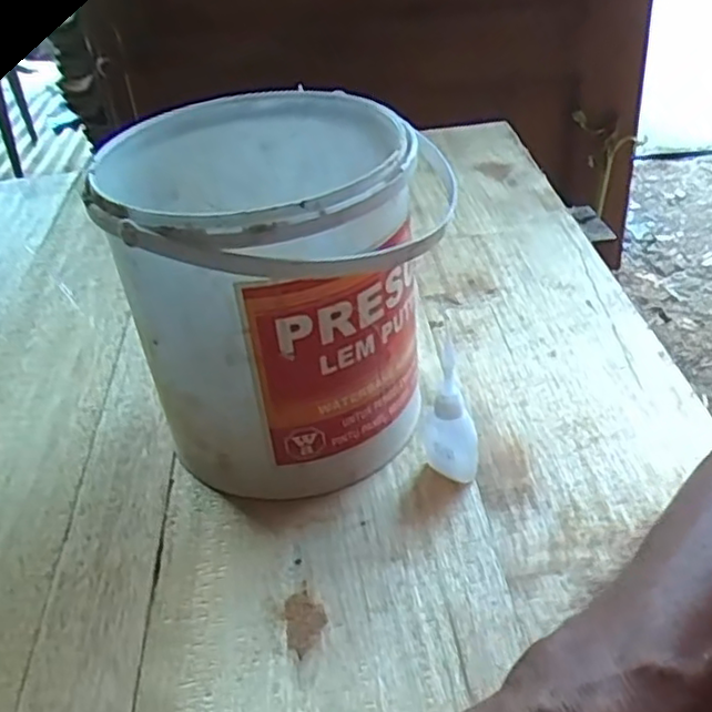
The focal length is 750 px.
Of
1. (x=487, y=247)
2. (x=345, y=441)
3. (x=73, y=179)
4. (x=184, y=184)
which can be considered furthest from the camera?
(x=73, y=179)

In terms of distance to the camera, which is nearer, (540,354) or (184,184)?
(184,184)

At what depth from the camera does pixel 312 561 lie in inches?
16.39

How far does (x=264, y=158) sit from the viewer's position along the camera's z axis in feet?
1.654

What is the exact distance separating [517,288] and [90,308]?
1.214 feet

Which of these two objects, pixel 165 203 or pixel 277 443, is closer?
pixel 277 443

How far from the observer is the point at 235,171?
50.3cm

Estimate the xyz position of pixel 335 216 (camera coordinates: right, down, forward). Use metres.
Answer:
(-0.010, -0.066, 0.351)

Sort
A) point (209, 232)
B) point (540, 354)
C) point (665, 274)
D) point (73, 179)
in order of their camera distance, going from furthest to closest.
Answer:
point (665, 274) > point (73, 179) > point (540, 354) > point (209, 232)

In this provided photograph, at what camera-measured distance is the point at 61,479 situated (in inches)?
19.24

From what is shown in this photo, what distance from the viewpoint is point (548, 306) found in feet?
1.970

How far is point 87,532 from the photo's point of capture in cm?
45.1

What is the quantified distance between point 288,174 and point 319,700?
323 mm

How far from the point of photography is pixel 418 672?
361 millimetres

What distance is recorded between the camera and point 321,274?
13.85 inches

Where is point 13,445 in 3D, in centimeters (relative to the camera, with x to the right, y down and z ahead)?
(-23.9, 6.2, 52.2)

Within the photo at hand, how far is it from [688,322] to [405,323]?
72.98 inches

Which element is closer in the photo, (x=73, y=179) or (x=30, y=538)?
(x=30, y=538)

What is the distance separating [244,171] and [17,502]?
261 mm

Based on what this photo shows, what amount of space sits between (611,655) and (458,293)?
16.28 inches

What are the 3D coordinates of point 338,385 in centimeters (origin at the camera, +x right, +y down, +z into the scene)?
(-1.0, 1.6, 41.6)

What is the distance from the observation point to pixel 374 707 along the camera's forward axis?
1.145 ft

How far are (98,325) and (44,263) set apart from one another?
146 millimetres
